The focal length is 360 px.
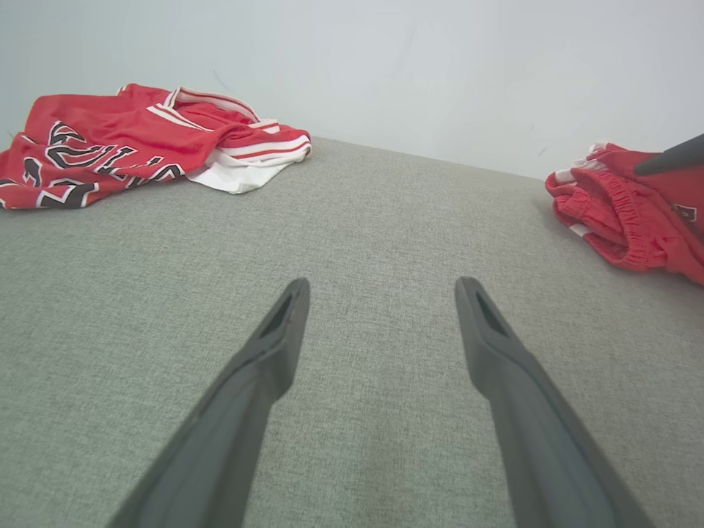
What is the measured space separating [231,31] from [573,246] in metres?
0.626

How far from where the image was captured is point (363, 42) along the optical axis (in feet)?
1.933

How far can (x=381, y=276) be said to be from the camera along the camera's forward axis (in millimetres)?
257

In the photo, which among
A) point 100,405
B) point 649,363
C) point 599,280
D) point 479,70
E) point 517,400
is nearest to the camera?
point 517,400

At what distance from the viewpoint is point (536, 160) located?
636mm

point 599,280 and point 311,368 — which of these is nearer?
point 311,368

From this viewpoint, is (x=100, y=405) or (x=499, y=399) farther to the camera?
(x=100, y=405)

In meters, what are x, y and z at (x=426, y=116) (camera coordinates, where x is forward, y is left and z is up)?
(0.631, -0.132, 0.260)

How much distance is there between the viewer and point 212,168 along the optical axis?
0.348 metres

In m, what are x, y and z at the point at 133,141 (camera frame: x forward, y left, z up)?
(0.360, 0.209, 0.117)

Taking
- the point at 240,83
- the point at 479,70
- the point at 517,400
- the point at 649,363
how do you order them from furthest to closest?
the point at 240,83, the point at 479,70, the point at 649,363, the point at 517,400

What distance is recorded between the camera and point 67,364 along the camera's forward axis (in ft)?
0.646

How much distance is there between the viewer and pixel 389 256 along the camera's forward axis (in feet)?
0.903

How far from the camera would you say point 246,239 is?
0.917ft

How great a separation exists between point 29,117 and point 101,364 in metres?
0.302

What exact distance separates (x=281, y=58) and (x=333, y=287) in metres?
0.533

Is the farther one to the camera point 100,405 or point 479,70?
point 479,70

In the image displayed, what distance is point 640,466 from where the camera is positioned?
0.562 ft

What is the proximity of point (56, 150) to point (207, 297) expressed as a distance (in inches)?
8.53

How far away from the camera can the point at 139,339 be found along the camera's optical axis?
0.210 meters

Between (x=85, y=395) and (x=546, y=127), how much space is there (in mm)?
704

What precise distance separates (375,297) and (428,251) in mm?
69

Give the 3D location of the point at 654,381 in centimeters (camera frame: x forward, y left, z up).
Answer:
(20.9, -19.6, -7.6)
